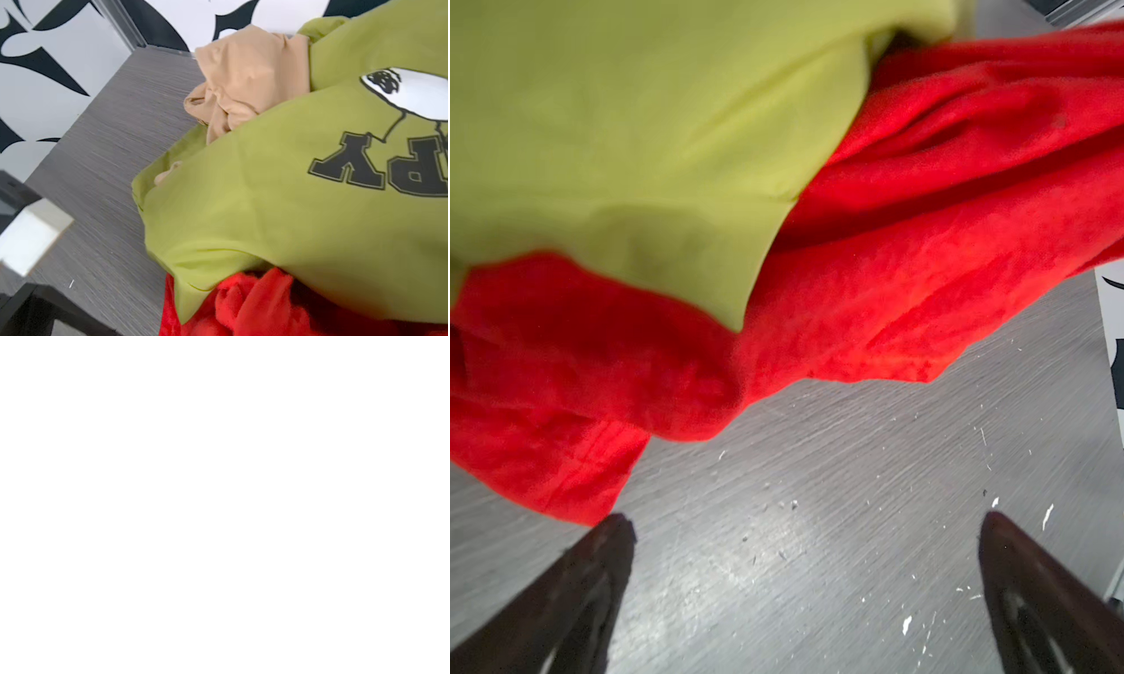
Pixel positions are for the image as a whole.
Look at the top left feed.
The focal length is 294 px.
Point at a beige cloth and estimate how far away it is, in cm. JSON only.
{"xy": [246, 77], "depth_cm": 31.6}
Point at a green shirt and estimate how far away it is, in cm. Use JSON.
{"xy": [392, 204], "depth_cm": 17.5}
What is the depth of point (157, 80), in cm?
52.5
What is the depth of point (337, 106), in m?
0.21
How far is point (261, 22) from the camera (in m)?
0.42
